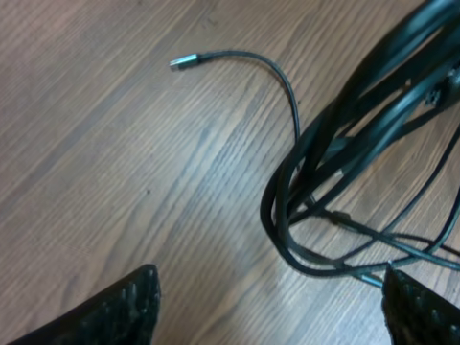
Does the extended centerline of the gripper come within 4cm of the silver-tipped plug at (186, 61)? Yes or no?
No
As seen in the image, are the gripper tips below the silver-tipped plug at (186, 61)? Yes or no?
Yes
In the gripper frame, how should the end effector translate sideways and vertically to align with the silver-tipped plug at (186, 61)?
Left: 3.7in, up: 1.3in
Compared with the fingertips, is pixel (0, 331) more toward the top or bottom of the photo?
Bottom
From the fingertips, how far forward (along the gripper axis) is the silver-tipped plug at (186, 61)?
Roughly 10.6in
